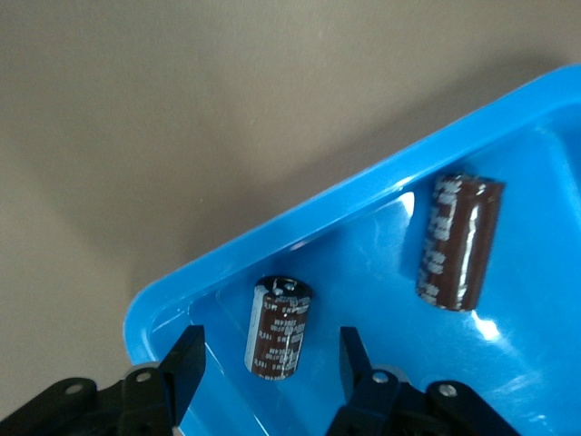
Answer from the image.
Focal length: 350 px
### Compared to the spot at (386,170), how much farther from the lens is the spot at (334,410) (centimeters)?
Estimated 6.6 cm.

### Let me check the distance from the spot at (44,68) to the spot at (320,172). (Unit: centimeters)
About 15.1 cm.

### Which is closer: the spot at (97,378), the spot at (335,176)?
The spot at (335,176) is closest.

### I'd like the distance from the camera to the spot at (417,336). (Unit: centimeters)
About 19.9 cm.

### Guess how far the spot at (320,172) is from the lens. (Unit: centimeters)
18.2 cm, roughly.

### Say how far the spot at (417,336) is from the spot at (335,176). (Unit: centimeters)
Looks like 10.2 cm.

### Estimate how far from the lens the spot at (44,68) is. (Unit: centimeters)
The spot at (44,68) sits about 17.9 cm away.

